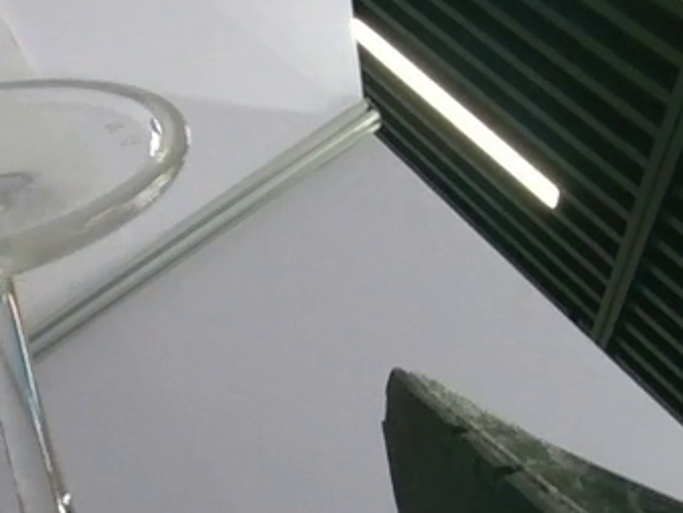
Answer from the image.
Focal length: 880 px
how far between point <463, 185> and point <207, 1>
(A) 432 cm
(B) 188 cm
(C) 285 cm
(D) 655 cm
C
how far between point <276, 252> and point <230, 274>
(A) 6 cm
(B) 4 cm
A
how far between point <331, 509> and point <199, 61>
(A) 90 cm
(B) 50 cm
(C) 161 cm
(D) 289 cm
B
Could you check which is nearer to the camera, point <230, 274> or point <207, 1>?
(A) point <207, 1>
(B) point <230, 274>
A
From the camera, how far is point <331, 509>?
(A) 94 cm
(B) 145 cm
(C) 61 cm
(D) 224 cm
A
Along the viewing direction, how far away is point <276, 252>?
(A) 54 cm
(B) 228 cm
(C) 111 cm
C
